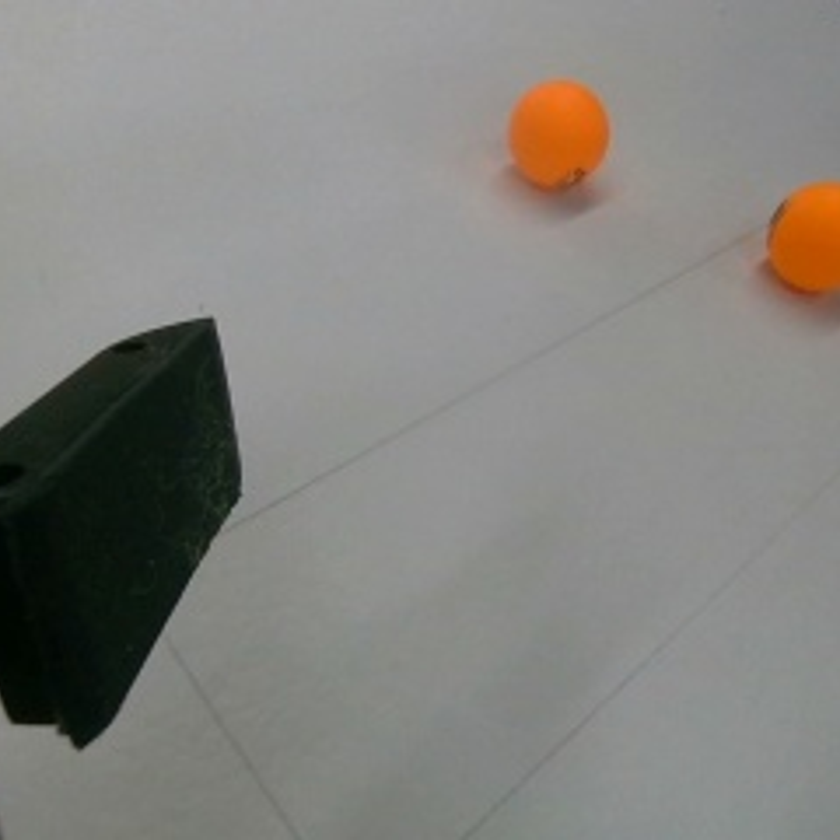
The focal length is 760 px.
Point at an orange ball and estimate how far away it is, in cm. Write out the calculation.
Position in the image: (558, 120)
Edge pixels: (558, 82), (558, 187)
Apparent size = 187 - 82 = 105 px
Actual size: about 3.8 cm
Distance from the camera = focal length * actual size / apparent size = 760 * 3.8 / 105 = 27.5 cm
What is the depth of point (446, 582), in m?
0.19
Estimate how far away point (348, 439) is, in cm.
21.4
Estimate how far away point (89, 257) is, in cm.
24.2
